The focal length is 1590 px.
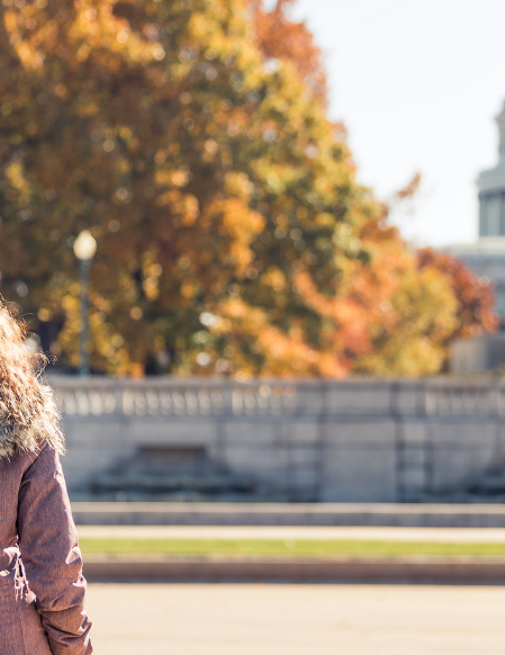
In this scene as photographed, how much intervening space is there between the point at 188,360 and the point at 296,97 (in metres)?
6.70

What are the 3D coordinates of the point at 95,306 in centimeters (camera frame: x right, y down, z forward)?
(-356, -47, 3607)

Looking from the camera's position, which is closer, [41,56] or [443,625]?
[443,625]

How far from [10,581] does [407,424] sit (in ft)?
71.4

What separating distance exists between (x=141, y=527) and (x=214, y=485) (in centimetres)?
603

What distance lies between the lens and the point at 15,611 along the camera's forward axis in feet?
16.5

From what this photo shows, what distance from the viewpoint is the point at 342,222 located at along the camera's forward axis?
35661mm

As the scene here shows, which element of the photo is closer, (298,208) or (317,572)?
(317,572)

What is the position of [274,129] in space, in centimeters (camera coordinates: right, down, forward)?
(51, -452, 3627)

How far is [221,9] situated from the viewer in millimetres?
36131

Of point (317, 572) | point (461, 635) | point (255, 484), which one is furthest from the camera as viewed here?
point (255, 484)

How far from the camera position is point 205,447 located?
88.9 feet

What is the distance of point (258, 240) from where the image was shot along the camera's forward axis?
3546cm

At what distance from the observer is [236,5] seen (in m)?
36.8

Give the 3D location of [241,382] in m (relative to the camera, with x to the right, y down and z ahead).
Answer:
(-0.19, 0.92, 26.82)

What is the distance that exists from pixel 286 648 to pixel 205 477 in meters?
15.7

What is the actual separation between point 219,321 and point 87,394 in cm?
852

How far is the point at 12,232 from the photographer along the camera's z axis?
108ft

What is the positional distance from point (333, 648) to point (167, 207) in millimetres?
22552

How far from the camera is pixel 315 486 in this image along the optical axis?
2675 cm

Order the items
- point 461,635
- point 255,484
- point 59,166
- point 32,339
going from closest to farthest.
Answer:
point 461,635, point 255,484, point 59,166, point 32,339

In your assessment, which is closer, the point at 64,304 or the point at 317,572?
the point at 317,572

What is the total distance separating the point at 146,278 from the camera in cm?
3553
